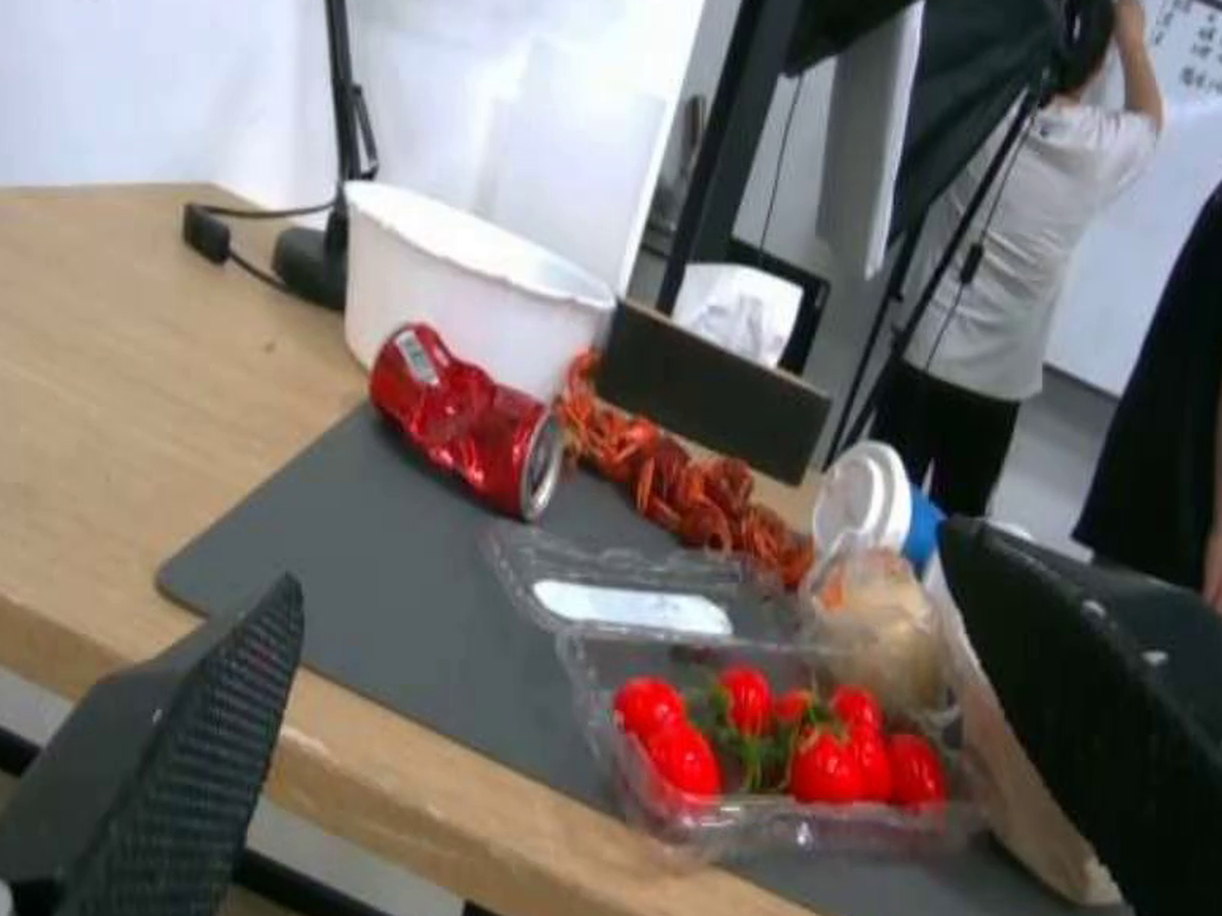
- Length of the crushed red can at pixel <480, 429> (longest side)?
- 12.7 centimetres.
